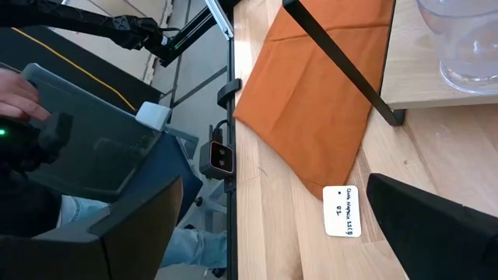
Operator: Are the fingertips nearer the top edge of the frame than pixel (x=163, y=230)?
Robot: Yes.
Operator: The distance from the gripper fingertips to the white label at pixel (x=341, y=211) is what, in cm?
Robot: Around 17.0 centimetres.
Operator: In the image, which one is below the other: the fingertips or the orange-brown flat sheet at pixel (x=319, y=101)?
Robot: The fingertips.
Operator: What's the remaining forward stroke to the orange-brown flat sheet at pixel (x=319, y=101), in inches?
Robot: Around 8.8 inches.
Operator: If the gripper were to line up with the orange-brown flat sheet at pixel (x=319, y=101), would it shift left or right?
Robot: Right.
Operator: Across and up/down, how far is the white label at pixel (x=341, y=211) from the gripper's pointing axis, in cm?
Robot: Right 8.1 centimetres / down 9.7 centimetres.
